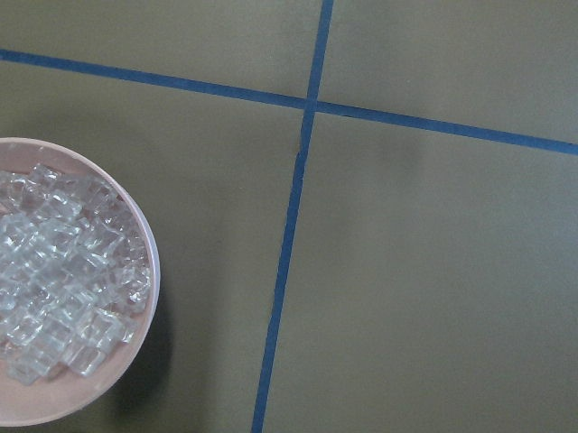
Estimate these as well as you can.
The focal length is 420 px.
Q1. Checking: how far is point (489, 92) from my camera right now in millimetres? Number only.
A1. 392

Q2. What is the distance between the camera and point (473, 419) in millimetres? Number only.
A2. 391

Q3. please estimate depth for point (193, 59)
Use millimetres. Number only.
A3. 388

